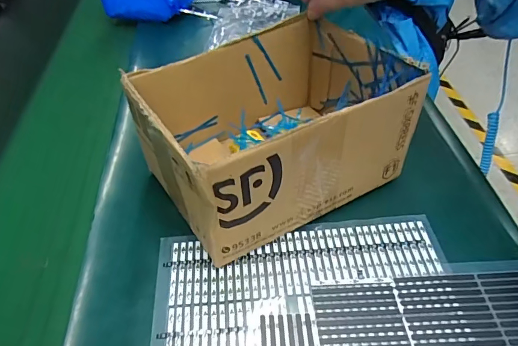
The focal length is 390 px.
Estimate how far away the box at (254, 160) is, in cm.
34.1
